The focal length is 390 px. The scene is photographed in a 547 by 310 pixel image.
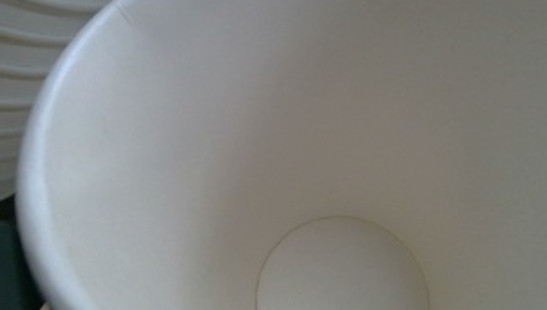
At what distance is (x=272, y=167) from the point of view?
130 mm

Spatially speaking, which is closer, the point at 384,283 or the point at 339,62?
the point at 339,62

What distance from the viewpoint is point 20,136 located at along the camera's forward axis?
171 mm

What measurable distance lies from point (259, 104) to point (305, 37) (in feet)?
0.075

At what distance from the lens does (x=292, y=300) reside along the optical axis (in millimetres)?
141

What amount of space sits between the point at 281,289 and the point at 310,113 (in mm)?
66

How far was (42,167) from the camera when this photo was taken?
2.67 inches

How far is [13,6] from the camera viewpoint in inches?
5.20

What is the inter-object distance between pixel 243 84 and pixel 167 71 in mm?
21

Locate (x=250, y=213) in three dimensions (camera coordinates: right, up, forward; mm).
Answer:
(-7, -20, 135)

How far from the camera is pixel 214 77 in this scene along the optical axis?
10.5 cm

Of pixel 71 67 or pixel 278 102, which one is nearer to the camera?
pixel 71 67

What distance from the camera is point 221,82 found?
4.18 inches

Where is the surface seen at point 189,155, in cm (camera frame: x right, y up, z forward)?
(-2.2, 0.0, 10.7)

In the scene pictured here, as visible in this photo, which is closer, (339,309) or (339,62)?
(339,62)

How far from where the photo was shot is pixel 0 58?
0.142 m

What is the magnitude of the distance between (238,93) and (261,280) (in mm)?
73
